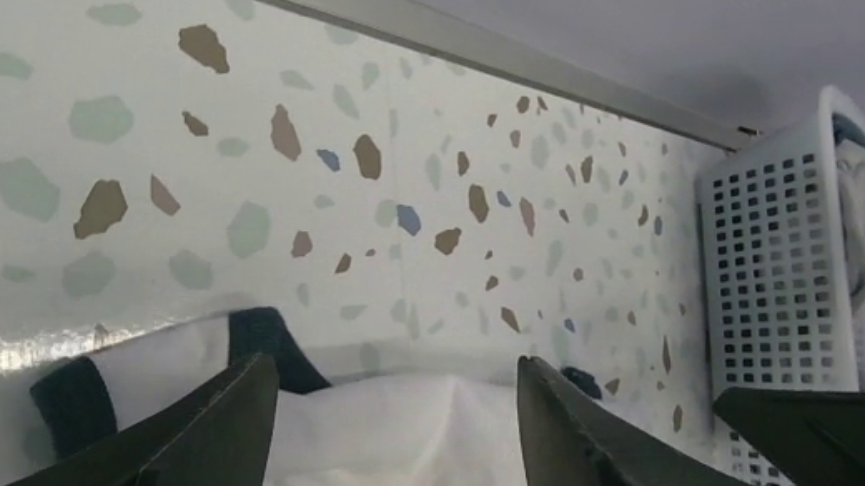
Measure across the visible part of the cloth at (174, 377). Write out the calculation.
Real size ≈ 8.2 cm
Edges: (41, 413), (296, 345)
Apparent size = √((296 − 41)² + (413 − 345)²) = 264 px
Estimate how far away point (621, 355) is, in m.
0.402
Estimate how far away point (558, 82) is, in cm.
39.3
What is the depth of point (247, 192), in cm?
22.9
